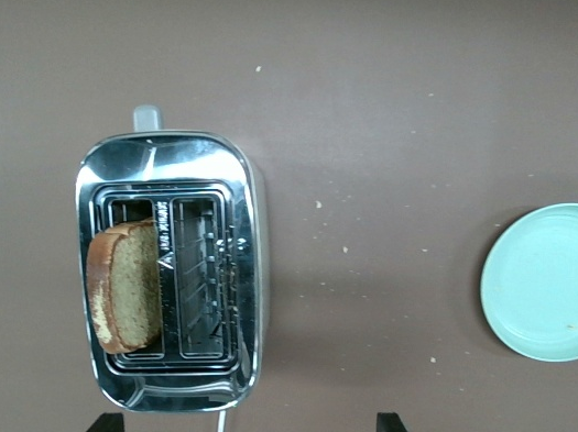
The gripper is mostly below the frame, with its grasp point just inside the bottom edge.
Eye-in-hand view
1. Which way, and how far, should the hand shift sideways to be centered on the slice @ [122, 256]?
[A] right: 114 millimetres [B] left: 114 millimetres
B
2. Distance from the end of the fingers to the toaster @ [185, 179], please.
[A] 234 millimetres [B] 120 millimetres
A
3. For the tool to point directly at the slice @ [122, 256], does it move up or down in the camera picture?
[A] up [B] down
A
4. How much more forward travel do the fingers need to be level with the slice @ [122, 256]?
[A] 56 millimetres [B] 318 millimetres [C] 99 millimetres [D] 178 millimetres
D
